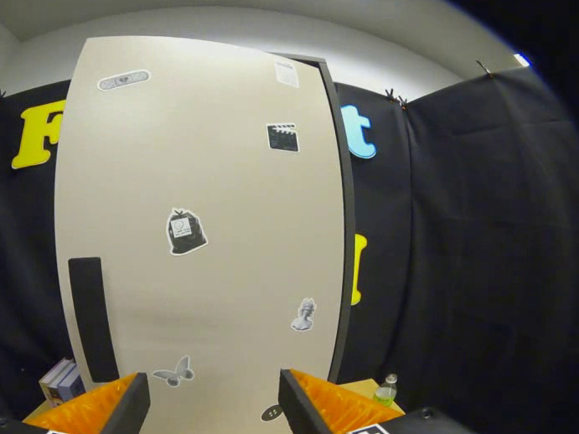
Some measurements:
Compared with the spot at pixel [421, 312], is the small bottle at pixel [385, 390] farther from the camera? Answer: No
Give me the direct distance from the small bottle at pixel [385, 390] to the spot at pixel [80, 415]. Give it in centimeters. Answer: 71.8 cm
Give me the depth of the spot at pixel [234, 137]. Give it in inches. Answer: 11.4 in
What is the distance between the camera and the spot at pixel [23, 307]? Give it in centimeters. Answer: 52.6 cm
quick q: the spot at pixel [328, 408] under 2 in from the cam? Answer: No
